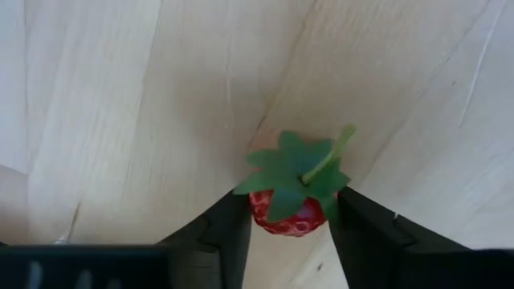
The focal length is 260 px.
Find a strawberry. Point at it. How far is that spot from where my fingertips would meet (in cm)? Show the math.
Where the fingertips would meet: at (283, 192), depth ≈ 11.0 cm
Strawberry: at (293, 185), depth ≈ 8.7 cm
Ahead = object depth − fingertip depth = 8.7 − 11.0 = -2.3 cm
Right of the fingertips ≈ 0.1 cm
Down from the fingertips ≈ -0.6 cm
Straight-line distance = √(ahead² + right² + down²) = √((-2.3)² + 0.1² + (-0.6)²) = 2.4 cm
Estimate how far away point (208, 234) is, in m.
0.063
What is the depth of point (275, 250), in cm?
11.8
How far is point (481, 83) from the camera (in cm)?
8.0
